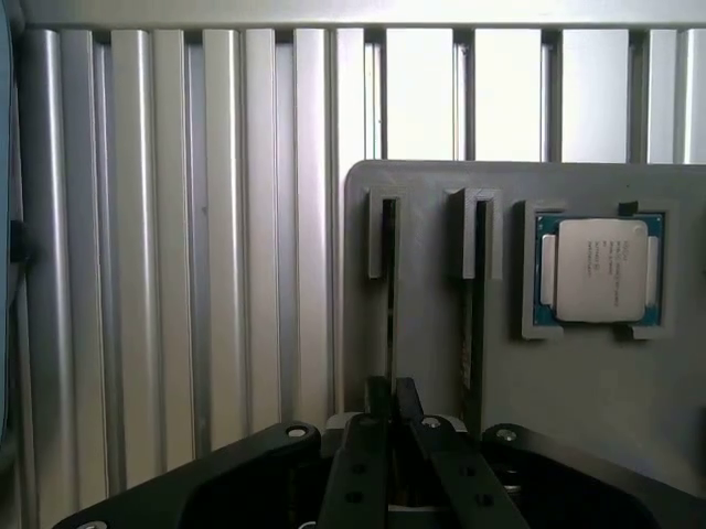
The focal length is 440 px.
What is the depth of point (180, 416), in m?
0.198
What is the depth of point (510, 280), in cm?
18.7
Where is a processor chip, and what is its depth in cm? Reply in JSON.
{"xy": [601, 252], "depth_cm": 17.3}
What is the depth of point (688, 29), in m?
0.196
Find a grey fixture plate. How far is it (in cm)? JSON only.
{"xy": [623, 399], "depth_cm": 19.0}
